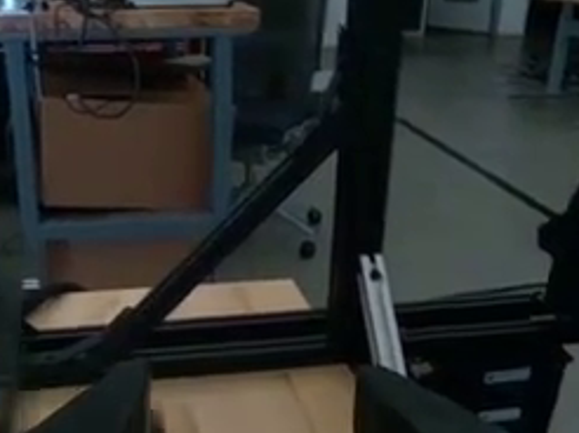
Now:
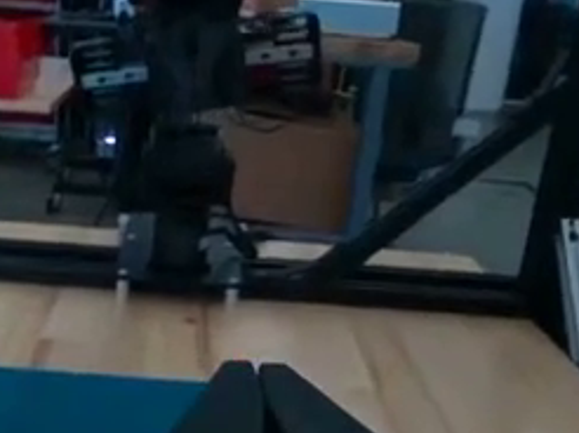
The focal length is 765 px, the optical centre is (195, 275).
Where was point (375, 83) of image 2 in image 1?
[219, 51]
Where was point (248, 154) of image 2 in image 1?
[92, 144]
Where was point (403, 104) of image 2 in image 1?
[259, 63]
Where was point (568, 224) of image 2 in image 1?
[368, 261]
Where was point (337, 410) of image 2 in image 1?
on the gripper
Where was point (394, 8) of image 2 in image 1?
out of view
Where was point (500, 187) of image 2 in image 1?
hidden
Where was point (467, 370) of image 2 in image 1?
out of view
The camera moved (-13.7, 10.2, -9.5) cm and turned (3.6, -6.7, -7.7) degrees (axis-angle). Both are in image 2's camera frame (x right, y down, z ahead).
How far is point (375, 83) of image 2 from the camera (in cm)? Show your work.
Same point in image 1: (219, 51)
Lens distortion: small
Without the rotation = (219, 51) rotated by (-3.6, 6.7, 7.7) degrees = (335, 111)
Parallax in x = 335 − 375 = -40 px
Pixels from centre = 335 − 195 = 140 px
Depth = (focal length × move right − pixels from centre × move ahead) / parallax = (765 × (-13.7) − 140 × (-9.5)) / (-40) = (-10480.5 − (-1330)) / (-40) = -9150.5 / (-40) = 228.8 cm
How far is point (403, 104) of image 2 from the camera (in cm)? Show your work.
Same point in image 1: (259, 63)
Lens distortion: small
Without the rotation = (259, 63) rotated by (-3.6, 6.7, 7.7) degrees = (373, 127)
Parallax in x = 373 − 403 = -30 px
Pixels from centre = 373 − 195 = 178 px
Depth = (focal length × move right − pixels from centre × move ahead) / parallax = (765 × (-13.7) − 178 × (-9.5)) / (-30) = (-10480.5 − (-1691)) / (-30) = -8789.5 / (-30) = 293.0 cm
